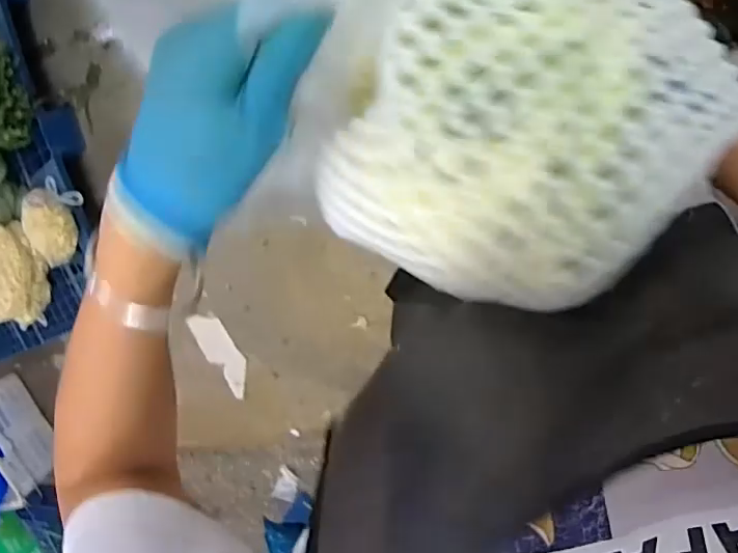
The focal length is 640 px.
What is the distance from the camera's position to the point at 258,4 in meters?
0.231

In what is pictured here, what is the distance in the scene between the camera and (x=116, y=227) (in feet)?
0.927

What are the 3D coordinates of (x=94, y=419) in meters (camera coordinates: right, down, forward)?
(-0.155, 0.084, 0.331)

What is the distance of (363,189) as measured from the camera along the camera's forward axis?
27.4 centimetres

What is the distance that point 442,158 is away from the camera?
24.8 centimetres

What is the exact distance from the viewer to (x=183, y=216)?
0.905ft

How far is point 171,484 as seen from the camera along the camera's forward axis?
0.401 m

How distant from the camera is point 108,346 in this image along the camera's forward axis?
1.036ft

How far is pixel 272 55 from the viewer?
0.241 m

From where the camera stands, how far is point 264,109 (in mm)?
251
